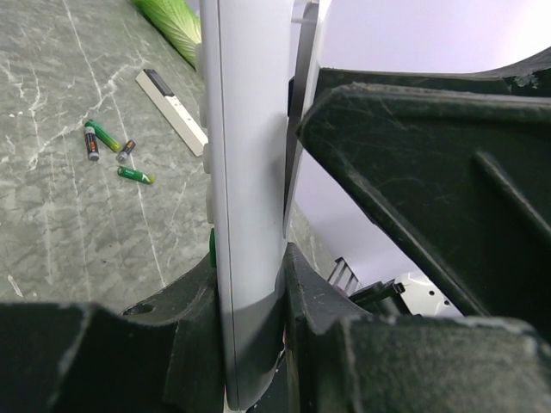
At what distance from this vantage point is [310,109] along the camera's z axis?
64mm

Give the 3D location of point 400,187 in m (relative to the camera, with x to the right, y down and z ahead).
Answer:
(0.026, -0.004, 0.069)

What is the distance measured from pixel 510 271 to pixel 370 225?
28.40 inches

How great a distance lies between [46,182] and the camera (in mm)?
301

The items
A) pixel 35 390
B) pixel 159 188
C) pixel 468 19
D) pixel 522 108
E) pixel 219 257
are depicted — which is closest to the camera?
pixel 35 390

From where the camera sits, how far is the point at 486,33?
63.7 cm

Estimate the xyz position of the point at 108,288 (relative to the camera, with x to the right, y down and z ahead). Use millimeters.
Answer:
(-146, 70, 293)

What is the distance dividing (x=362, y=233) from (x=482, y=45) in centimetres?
44.6

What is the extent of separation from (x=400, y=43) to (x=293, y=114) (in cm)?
71.8

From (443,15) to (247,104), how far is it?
2.528 feet

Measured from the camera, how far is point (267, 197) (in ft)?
0.26

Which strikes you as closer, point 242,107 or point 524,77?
point 242,107

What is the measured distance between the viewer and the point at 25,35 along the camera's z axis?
1.255ft

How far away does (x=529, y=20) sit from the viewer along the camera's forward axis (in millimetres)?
611

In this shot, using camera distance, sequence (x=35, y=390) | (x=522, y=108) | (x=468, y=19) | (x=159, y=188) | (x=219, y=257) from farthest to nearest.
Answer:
(x=468, y=19) > (x=159, y=188) > (x=219, y=257) > (x=522, y=108) > (x=35, y=390)

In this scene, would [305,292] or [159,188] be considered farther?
[159,188]

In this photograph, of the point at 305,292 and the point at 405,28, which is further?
the point at 405,28

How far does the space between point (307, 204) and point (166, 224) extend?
469 millimetres

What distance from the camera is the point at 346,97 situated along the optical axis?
62mm

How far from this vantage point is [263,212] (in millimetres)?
81

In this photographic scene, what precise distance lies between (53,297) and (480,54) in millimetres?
782

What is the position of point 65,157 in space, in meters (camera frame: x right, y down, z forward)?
(-0.209, -0.052, 0.333)

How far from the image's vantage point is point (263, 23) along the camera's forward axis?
0.06 m
